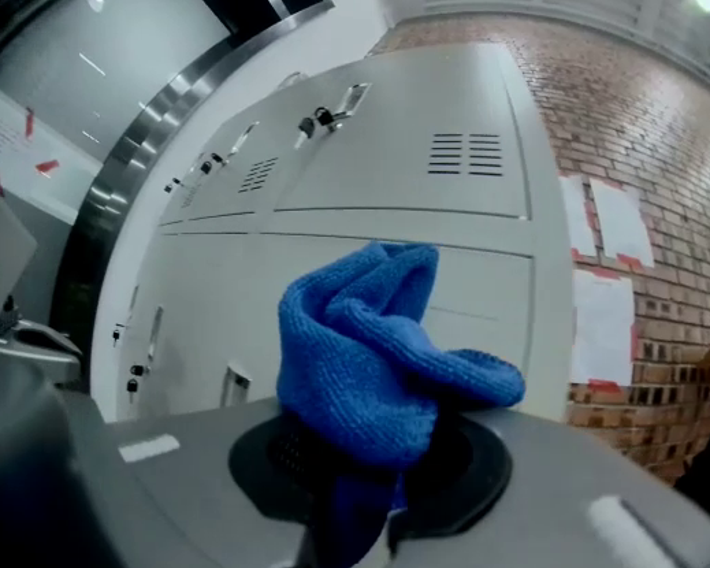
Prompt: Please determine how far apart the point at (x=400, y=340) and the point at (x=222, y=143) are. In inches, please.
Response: ~28.7in

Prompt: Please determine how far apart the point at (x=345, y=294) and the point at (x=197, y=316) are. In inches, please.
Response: ~10.6in

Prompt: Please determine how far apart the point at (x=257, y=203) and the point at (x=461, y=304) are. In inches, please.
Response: ~10.8in

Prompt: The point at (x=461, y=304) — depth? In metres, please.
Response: ~0.123m

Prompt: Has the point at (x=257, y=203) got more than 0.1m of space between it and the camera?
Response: yes

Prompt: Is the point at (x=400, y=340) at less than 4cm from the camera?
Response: no

